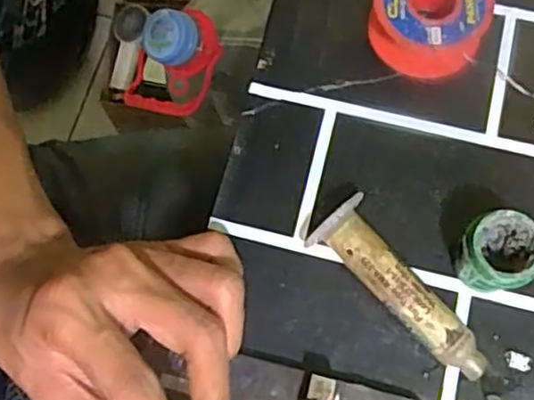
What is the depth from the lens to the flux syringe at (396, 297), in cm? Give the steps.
Edge pixels: (328, 215), (486, 372)
Physical size across the line of sight ≈ 9.3 cm
Size in pixels = √((486 − 328)² + (372 − 215)²) = 223 px
Focal length ≈ 680 px
Distance = focal length × physical size / size in pixels = 680 × 9.3 / 223 = 28.4 cm
